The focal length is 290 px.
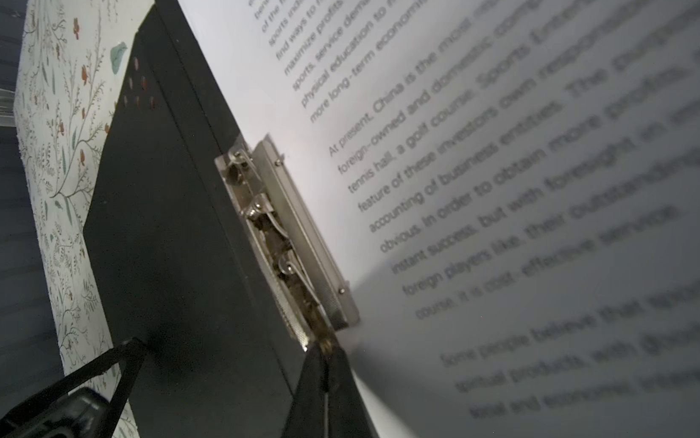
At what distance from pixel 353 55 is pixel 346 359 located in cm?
8.5

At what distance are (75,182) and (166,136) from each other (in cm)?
23.0

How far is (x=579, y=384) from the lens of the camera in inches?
2.62

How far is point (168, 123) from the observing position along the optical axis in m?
0.149

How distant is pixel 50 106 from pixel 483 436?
48.1 centimetres

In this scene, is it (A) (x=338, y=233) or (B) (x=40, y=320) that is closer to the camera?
(A) (x=338, y=233)

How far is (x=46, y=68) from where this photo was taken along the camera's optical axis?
0.977ft

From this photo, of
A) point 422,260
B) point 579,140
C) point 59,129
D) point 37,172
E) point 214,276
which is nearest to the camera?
point 579,140

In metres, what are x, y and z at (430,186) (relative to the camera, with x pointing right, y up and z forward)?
(0.021, 0.008, 0.077)

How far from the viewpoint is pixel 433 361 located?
0.085 m

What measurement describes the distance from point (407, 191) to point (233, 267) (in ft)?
0.297

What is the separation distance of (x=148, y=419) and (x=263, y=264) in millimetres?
213

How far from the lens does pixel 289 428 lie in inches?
2.54

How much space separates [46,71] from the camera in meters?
0.299

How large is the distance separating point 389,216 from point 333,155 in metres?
0.026

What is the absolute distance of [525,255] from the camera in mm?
68

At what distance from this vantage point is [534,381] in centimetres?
7.2

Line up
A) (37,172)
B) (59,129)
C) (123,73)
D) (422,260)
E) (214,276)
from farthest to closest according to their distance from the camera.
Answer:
1. (37,172)
2. (59,129)
3. (123,73)
4. (214,276)
5. (422,260)

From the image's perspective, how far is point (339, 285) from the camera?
98mm

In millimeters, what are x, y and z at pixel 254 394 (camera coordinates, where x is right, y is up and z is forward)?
(-45, -76, 134)

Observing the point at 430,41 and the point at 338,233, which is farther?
the point at 338,233

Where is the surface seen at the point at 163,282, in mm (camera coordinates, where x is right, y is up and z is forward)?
(-120, -38, 176)

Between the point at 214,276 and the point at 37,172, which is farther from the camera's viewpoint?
the point at 37,172
